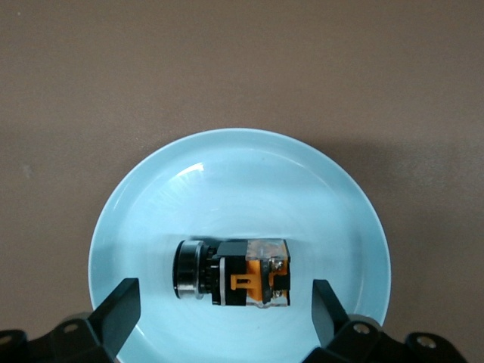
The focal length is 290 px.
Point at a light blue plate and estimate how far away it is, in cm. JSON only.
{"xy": [228, 183], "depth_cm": 18.6}
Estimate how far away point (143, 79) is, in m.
0.190
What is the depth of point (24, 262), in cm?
20.3
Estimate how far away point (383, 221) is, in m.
0.192
